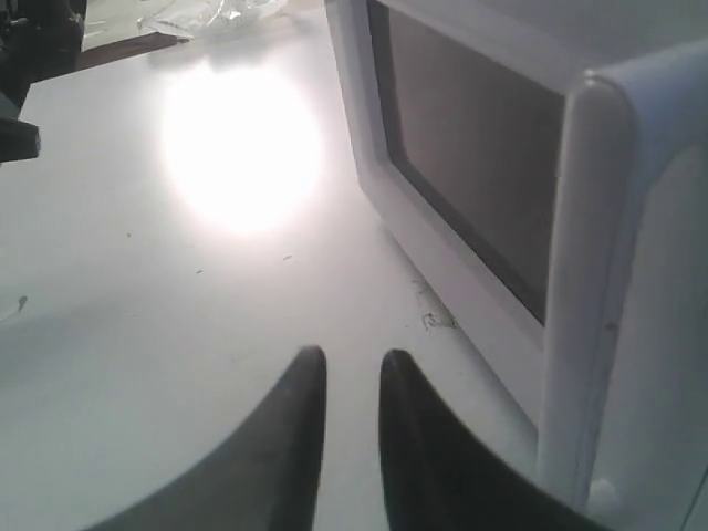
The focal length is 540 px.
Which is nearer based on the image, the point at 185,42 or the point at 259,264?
the point at 259,264

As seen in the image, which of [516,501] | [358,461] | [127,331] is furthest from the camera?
[127,331]

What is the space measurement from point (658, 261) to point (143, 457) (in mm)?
302

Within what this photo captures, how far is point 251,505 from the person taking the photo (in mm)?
64

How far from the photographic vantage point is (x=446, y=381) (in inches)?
12.76

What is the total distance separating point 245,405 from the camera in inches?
13.22

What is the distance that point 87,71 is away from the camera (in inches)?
36.63

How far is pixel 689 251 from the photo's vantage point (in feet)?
0.394

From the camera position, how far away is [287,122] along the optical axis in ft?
2.093

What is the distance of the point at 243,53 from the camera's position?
85.8 centimetres

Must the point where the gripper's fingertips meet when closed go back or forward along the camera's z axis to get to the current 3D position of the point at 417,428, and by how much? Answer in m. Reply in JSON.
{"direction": "back", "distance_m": 0.037}

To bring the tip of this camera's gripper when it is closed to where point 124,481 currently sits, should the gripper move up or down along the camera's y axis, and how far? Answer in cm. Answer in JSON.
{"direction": "down", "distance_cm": 10.2}

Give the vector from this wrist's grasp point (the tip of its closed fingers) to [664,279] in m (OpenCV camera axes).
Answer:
(0.069, -0.025, 0.005)

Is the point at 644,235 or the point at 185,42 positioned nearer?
the point at 644,235

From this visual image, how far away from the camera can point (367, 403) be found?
32.2 centimetres

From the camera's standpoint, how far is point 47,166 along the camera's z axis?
2.159 ft

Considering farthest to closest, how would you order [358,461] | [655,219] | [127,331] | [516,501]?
1. [127,331]
2. [358,461]
3. [655,219]
4. [516,501]

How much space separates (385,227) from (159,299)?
0.189 meters

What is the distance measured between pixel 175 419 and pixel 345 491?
12.1 centimetres

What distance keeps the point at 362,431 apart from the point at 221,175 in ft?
1.125

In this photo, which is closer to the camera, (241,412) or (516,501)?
(516,501)

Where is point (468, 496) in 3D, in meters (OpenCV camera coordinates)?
(0.013, 0.030, 0.064)

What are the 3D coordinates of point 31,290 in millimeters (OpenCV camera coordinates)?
(-275, 42, 471)

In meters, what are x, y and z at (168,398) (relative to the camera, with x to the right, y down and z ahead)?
(-0.118, 0.101, 0.352)

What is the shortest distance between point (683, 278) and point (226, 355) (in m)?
0.303

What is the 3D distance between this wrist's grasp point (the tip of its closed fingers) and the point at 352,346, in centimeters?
24.0
